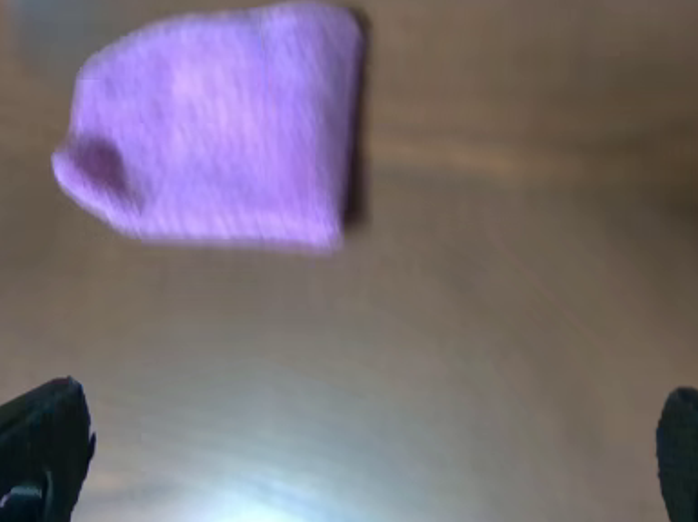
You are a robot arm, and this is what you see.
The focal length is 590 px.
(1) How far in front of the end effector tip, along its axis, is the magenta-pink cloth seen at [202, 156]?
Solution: Roughly 22.8 centimetres
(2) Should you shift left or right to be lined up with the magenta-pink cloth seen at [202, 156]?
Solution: Left
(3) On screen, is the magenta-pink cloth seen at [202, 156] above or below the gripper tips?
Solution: Above
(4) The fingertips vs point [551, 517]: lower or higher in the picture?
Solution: Higher
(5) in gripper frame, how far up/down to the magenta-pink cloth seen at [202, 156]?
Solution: Down: 3.2 centimetres
